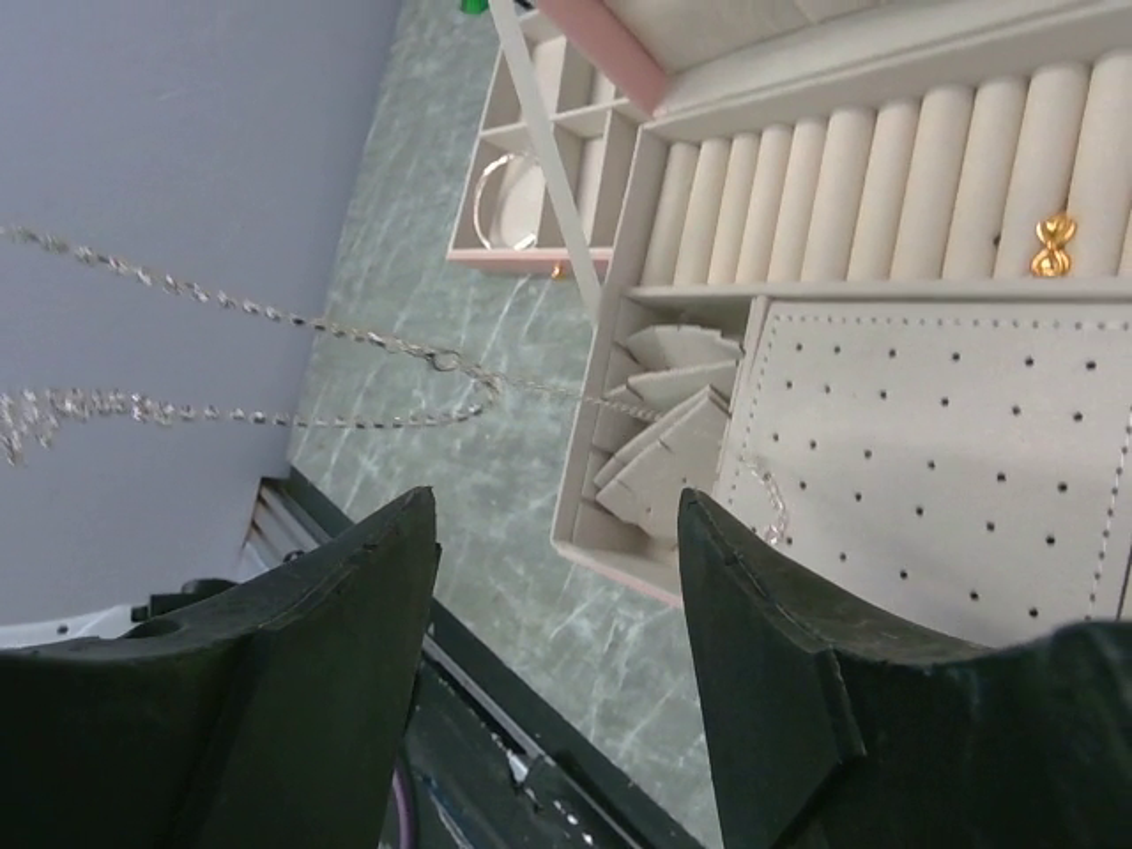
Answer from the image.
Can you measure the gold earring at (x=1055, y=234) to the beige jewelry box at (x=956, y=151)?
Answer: 39 mm
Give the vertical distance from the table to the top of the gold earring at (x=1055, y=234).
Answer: 71 mm
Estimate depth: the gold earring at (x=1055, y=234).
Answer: 166 mm
